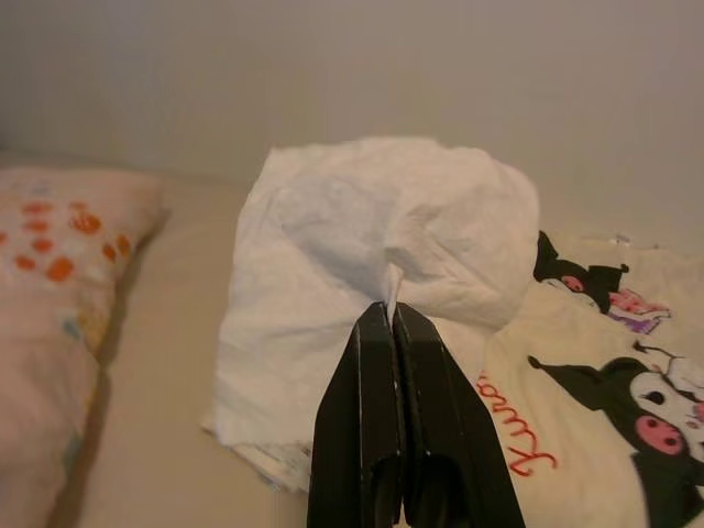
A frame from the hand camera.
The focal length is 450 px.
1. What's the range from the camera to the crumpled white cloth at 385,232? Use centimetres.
The camera is 12.6 centimeters from the crumpled white cloth at 385,232.
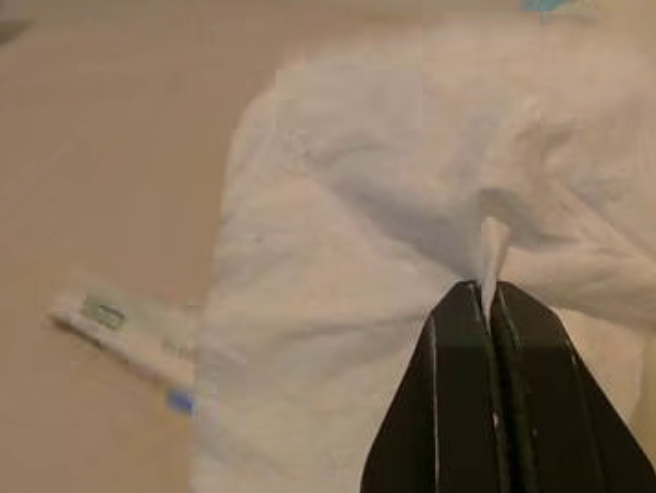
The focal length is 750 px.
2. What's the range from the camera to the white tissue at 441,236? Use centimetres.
The camera is 12.6 centimeters from the white tissue at 441,236.
